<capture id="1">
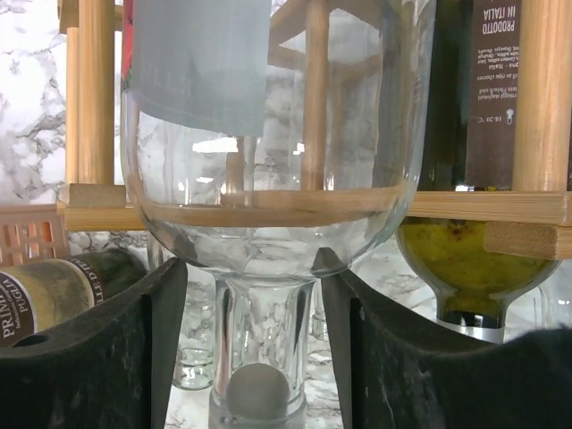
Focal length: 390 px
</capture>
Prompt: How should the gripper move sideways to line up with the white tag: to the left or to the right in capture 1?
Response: left

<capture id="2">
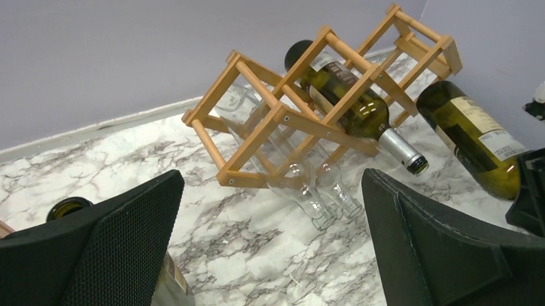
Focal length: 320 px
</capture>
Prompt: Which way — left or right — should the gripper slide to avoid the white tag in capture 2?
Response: left

